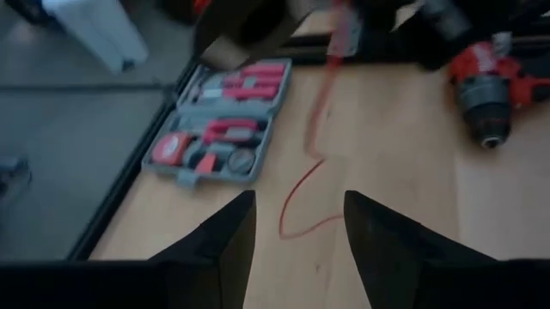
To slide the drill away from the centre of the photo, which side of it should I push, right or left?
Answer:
left
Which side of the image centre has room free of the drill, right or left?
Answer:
left
